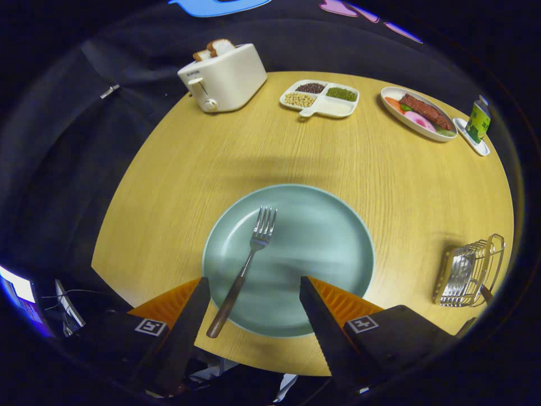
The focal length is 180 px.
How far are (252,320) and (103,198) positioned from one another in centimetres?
79.7

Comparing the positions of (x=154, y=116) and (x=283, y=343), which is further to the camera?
(x=154, y=116)

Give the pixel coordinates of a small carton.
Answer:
[477,119]

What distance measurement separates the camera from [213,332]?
0.448ft

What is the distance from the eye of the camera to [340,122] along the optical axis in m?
0.296

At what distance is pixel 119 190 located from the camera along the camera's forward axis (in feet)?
1.138

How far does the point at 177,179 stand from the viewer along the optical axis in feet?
1.019

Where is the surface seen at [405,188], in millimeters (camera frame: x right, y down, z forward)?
(199, -26, 218)

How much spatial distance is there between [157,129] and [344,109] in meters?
0.497

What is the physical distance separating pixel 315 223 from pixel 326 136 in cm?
17.4

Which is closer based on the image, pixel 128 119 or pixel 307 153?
pixel 307 153

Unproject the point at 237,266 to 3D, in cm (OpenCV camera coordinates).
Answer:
(-4.0, 8.9, 21.2)

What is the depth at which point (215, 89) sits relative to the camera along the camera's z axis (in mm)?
303

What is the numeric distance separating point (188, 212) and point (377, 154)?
0.320 m

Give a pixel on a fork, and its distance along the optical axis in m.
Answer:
(245, 270), 0.195 m

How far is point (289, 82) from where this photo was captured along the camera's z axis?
40.6cm

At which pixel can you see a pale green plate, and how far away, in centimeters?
[318,226], 21.7 centimeters

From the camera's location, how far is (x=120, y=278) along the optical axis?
240 millimetres

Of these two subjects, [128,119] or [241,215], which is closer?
[241,215]

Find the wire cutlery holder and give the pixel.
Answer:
[468, 272]

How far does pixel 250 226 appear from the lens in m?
0.229

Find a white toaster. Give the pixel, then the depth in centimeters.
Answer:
(222,76), 27.2 centimeters
